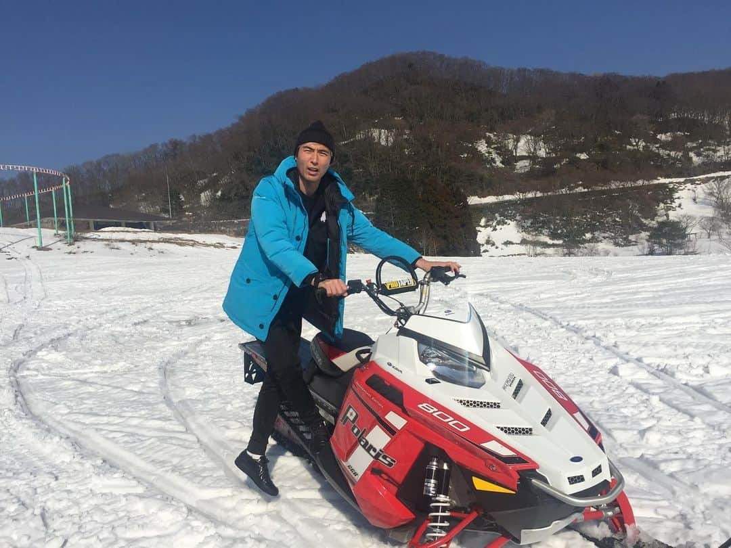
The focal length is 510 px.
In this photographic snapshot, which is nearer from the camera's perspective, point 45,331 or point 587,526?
point 587,526

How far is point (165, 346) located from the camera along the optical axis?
21.8 ft

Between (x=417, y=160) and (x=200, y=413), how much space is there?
7123 cm

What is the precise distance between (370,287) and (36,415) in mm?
3305

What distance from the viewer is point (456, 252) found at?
36.9 meters

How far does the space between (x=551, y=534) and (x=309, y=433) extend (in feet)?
4.95

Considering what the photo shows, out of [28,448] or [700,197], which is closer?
[28,448]

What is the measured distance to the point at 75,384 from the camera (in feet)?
16.4

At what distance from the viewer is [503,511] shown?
6.64ft

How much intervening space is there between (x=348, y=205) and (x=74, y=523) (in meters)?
2.25

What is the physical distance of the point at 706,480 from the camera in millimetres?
2834

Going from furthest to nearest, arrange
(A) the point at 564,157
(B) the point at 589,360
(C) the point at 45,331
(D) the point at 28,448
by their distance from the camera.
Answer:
1. (A) the point at 564,157
2. (C) the point at 45,331
3. (B) the point at 589,360
4. (D) the point at 28,448

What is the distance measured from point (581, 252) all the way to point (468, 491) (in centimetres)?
3513

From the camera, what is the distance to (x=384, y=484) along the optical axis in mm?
2271

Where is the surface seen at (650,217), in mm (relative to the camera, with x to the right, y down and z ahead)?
(24528, -4859, 43969)

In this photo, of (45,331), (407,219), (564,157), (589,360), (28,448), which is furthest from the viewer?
(564,157)

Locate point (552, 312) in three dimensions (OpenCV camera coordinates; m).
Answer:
(2.90, 0.59, 7.93)

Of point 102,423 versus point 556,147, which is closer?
point 102,423

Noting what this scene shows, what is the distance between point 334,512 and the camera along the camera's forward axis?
2.78 meters

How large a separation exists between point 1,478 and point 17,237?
28038 millimetres

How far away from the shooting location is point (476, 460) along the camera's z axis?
2.04 metres

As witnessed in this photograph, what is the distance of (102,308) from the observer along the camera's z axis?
377 inches

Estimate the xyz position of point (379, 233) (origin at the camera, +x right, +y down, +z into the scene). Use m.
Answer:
(0.09, -0.27, 3.32)
